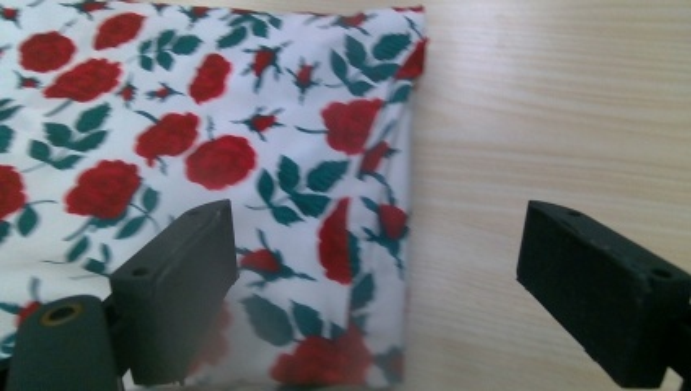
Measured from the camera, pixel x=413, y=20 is 17.6 cm away.
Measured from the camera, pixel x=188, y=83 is 18.6 cm away.
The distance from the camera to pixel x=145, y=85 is 18.9 cm.
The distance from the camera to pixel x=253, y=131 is 16.8 cm.
